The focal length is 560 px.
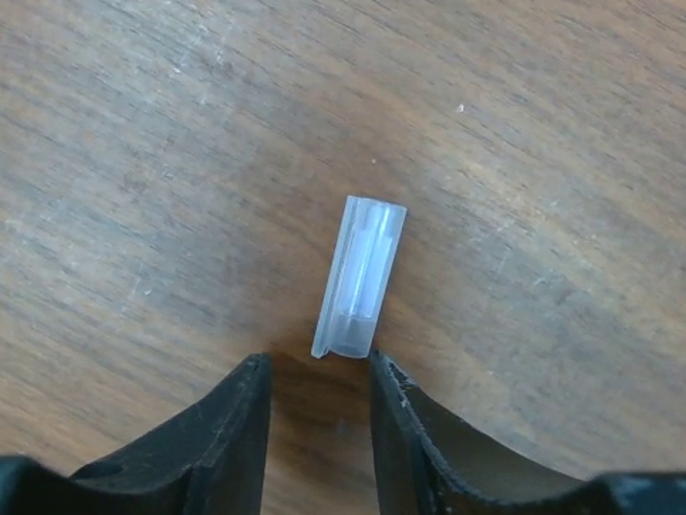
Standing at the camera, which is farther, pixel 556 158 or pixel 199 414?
pixel 556 158

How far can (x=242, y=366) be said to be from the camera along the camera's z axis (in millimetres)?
129

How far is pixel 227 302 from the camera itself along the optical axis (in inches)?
5.88

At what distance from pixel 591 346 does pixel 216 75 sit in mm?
120

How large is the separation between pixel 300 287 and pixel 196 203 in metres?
0.04

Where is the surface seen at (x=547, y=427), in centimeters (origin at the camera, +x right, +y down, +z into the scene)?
(5.7, 4.7, 15.3)

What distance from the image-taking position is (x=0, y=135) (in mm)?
144

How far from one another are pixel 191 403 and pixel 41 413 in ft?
0.15

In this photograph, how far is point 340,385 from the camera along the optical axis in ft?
0.50

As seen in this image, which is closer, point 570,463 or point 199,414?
point 199,414

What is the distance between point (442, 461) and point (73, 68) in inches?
5.10

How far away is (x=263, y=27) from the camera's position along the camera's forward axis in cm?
13.9

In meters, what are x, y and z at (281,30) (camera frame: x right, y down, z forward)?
(-0.015, -0.055, 0.139)

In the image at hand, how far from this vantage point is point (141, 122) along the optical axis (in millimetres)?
143

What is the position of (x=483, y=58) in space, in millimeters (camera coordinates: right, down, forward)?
(34, -48, 140)

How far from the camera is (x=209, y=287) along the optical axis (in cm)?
14.9

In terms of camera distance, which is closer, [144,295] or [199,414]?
[199,414]

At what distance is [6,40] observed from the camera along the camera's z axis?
140mm

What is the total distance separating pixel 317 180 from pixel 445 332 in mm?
52

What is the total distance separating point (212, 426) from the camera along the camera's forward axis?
3.56 inches

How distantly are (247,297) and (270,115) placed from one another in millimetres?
47
